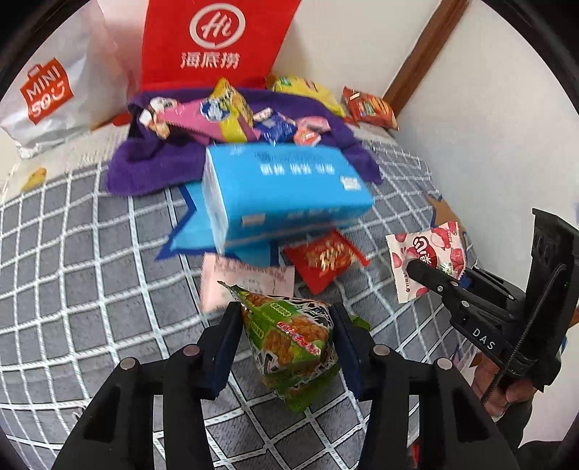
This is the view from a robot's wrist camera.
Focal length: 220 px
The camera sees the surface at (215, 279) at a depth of 16.7cm.
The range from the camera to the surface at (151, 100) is 24.1cm.
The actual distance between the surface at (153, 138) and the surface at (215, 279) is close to 19.3cm.
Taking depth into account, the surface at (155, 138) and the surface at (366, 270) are 29.5cm apart.
